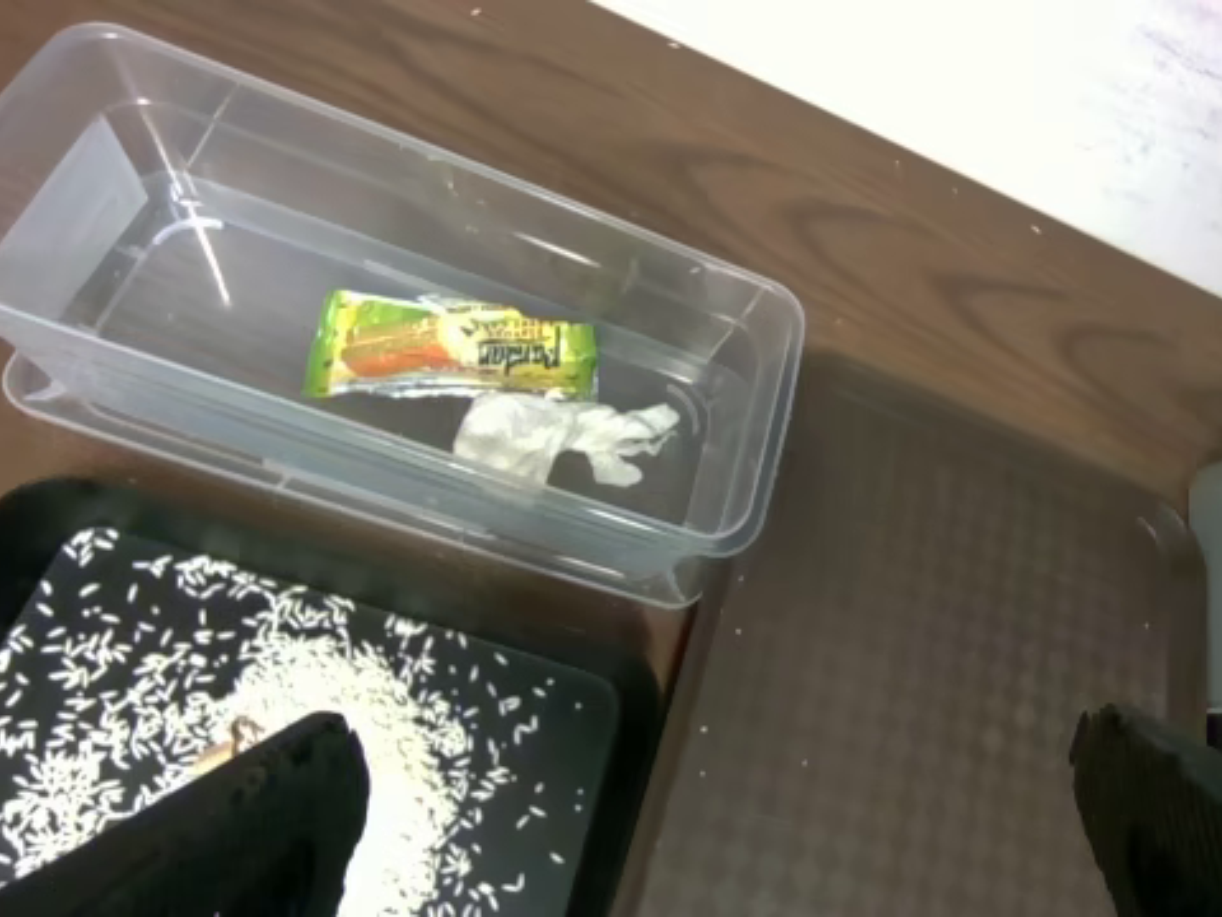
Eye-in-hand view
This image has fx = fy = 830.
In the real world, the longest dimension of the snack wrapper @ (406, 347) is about 13.2 centimeters.
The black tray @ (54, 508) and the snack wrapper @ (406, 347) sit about 15.9 centimeters from each other.
